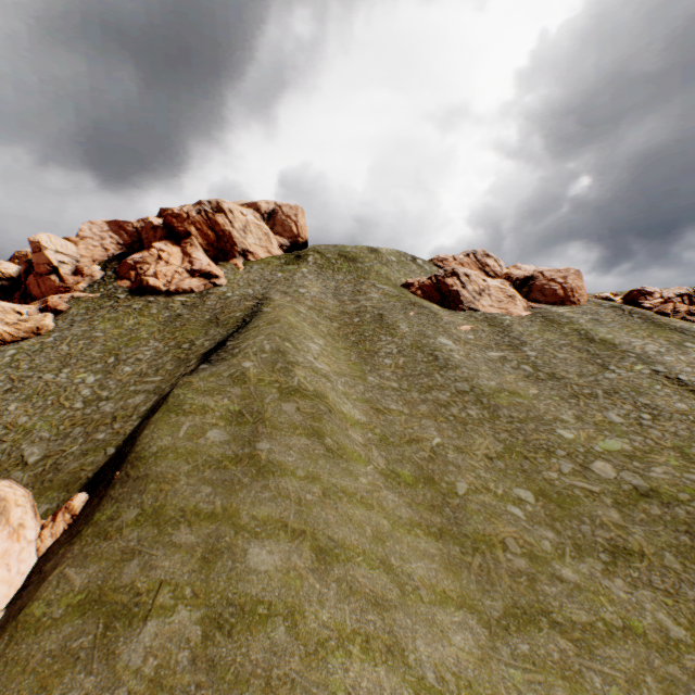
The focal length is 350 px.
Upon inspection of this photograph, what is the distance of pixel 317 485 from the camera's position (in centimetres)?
1647

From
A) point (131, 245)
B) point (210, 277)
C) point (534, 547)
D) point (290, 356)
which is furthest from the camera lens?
point (131, 245)

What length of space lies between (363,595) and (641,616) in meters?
11.3

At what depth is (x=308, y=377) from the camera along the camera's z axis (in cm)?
2458

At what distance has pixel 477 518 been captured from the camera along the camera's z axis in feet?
57.8

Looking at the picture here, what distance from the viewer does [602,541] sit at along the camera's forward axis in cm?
1670

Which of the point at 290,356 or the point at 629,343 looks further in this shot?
the point at 629,343

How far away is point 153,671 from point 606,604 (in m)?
16.6

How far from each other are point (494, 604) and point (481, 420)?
12912 mm

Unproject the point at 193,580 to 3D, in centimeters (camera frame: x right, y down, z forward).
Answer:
(-512, 777, 1159)

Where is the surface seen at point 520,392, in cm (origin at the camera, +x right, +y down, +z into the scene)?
(1417, 369, 2842)

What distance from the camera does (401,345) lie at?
35000 mm

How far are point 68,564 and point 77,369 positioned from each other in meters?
26.7

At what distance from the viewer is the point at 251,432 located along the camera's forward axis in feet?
62.7

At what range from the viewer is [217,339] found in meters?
34.4

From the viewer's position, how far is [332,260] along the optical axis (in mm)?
61156

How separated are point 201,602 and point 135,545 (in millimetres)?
3911

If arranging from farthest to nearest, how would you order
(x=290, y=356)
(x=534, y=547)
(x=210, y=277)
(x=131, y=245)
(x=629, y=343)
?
(x=131, y=245) → (x=210, y=277) → (x=629, y=343) → (x=290, y=356) → (x=534, y=547)

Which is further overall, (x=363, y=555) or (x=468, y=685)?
(x=363, y=555)

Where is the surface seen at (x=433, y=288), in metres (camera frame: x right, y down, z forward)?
(12.61, -8.64, 50.75)

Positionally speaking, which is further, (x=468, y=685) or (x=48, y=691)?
(x=468, y=685)

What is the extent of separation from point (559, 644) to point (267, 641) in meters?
10.6

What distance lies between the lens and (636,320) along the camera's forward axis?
131 feet
